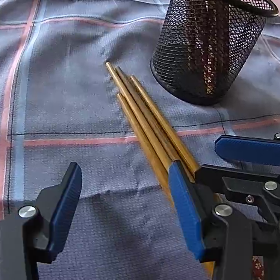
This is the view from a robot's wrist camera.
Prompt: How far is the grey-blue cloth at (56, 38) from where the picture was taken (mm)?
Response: Roughly 197 mm from the viewpoint.

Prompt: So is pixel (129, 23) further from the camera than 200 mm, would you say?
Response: yes

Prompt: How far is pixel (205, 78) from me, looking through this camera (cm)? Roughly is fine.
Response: Around 17 cm.

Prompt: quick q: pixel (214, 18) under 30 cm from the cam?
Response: yes

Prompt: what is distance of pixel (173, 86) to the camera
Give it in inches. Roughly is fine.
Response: About 7 in from the camera.

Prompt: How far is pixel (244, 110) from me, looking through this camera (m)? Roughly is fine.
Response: Depth: 0.20 m.

